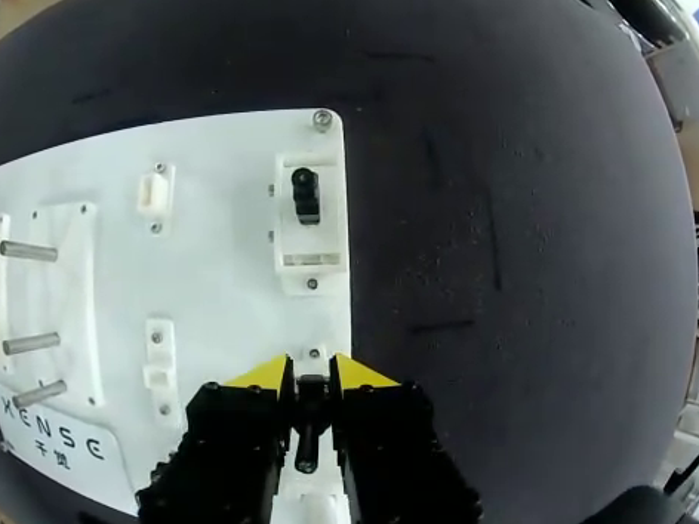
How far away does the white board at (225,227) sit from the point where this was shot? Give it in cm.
14.0 cm
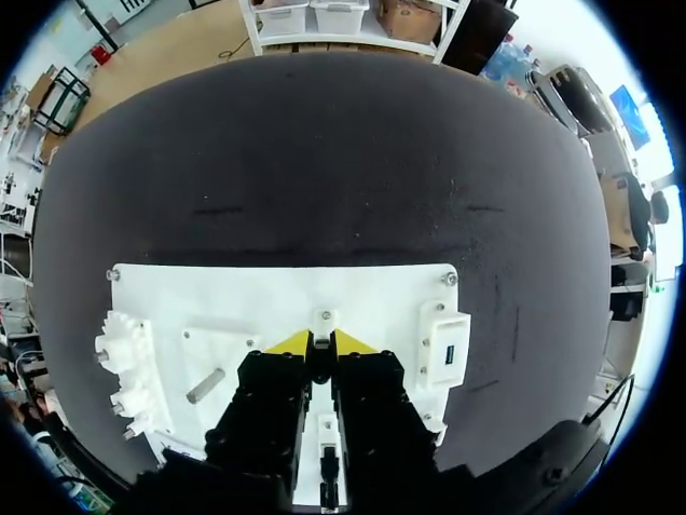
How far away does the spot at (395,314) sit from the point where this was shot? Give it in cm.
14.5 cm
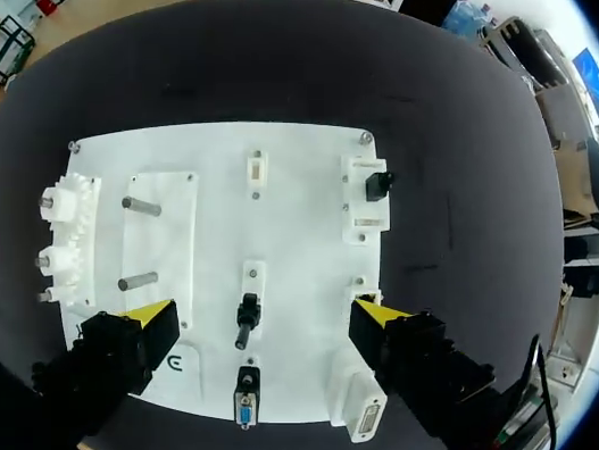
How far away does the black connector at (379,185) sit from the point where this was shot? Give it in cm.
13.3 cm
